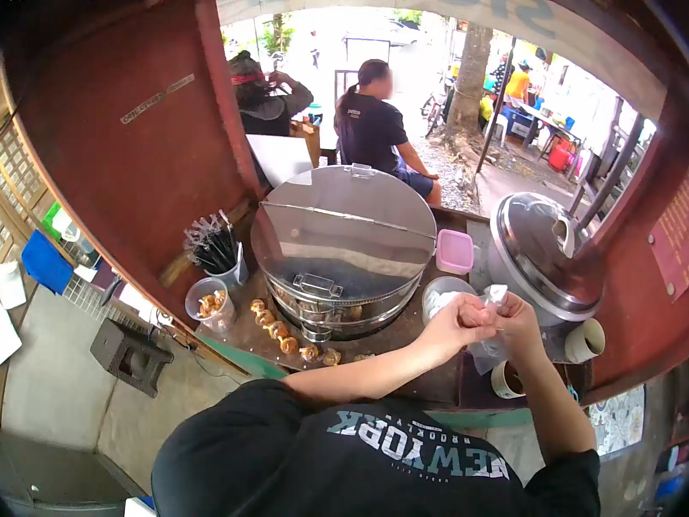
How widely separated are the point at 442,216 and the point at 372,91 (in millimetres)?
963

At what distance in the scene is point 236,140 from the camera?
0.65m

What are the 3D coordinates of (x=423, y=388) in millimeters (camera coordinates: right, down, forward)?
(186, 300, 544)

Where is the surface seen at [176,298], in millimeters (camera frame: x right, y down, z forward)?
(-399, 91, 534)

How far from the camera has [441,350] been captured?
0.32 meters

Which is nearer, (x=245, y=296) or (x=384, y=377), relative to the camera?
(x=384, y=377)

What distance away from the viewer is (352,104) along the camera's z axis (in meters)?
1.32

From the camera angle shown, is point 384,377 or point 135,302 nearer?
point 384,377

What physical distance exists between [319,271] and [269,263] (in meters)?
0.49

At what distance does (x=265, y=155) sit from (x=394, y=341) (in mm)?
639

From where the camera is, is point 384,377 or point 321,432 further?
point 384,377

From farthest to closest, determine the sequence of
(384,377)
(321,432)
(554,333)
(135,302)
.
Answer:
(135,302) > (554,333) > (384,377) > (321,432)

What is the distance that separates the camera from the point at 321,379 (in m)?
0.35

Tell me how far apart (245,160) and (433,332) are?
0.68 m

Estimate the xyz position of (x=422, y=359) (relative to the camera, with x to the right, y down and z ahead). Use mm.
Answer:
(104, 133, 325)

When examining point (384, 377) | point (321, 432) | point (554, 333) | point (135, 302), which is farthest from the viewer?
point (135, 302)

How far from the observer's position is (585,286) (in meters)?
0.50

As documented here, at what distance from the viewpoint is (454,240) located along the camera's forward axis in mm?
737

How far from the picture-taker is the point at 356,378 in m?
0.34

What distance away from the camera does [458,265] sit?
0.70 m

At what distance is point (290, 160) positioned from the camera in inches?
28.50

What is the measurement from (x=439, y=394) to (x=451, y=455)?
35.4 cm

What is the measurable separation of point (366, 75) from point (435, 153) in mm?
2258
